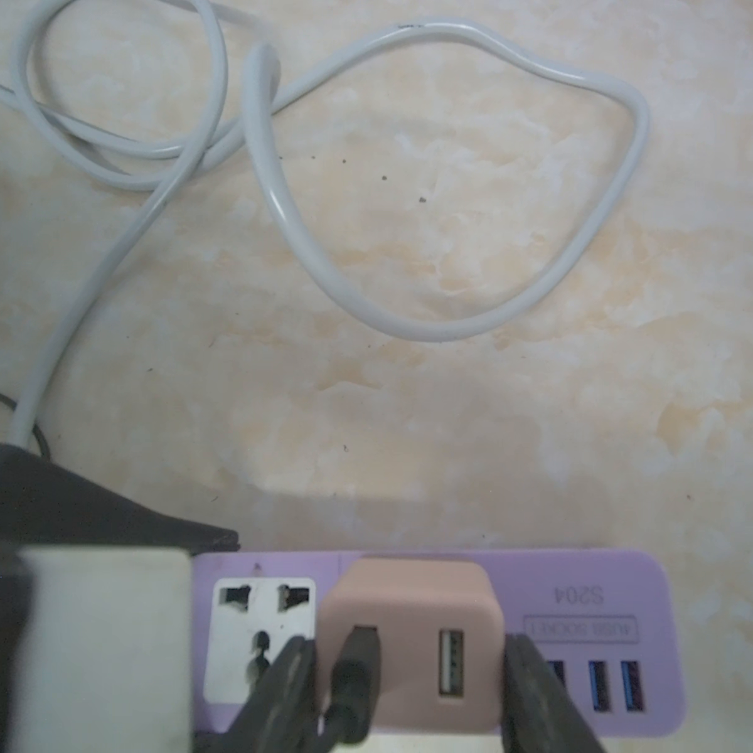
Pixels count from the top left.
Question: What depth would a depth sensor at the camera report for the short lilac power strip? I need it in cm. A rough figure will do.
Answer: 12 centimeters

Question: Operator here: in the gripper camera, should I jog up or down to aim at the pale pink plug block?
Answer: up

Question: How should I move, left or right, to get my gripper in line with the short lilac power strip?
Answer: right

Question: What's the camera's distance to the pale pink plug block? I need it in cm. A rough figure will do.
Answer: 8 centimeters

